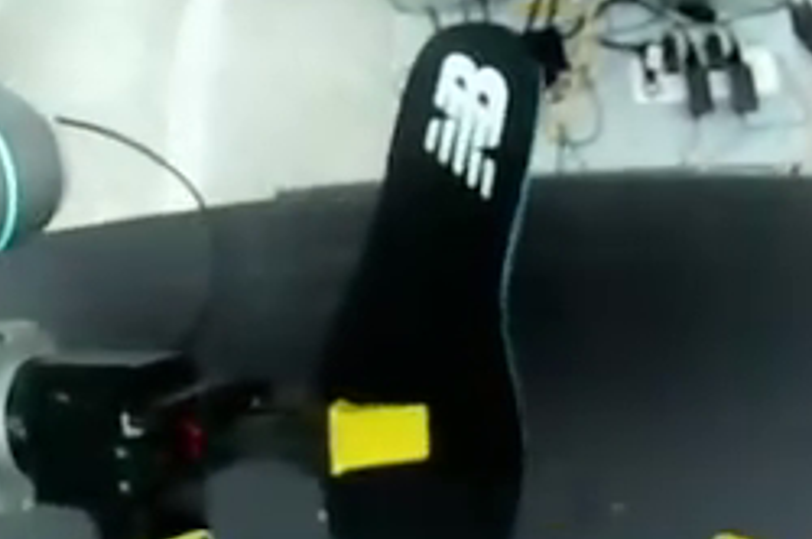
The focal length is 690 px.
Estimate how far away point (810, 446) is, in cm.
48.8
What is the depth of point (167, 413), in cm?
25.2
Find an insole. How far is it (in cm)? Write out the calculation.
Location: (420, 530)
Edges: (335, 319), (504, 326)
Apparent size = √((504 − 335)² + (326 − 319)²) = 169 px
Actual size ≈ 7.2 cm
Depth = focal length × actual size ÷ apparent size = 690 × 7.2 ÷ 169 = 29.4 cm
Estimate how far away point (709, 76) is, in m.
1.136
